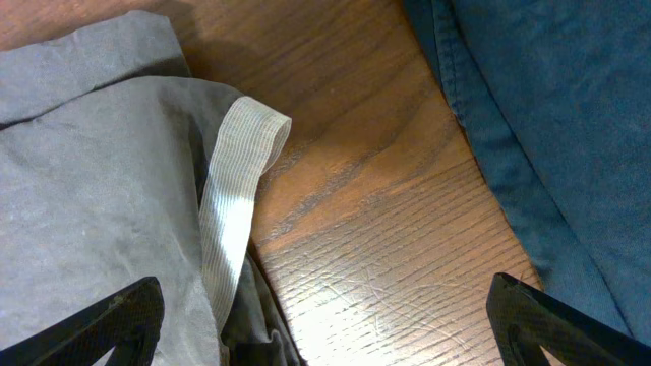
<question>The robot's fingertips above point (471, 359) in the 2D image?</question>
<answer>Yes</answer>
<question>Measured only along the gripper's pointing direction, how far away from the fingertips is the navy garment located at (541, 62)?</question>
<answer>~91 millimetres</answer>
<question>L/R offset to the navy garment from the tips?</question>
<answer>Right: 102 millimetres</answer>
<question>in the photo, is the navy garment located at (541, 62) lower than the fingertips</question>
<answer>No</answer>
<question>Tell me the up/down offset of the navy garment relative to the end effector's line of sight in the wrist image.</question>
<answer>Up: 58 millimetres</answer>
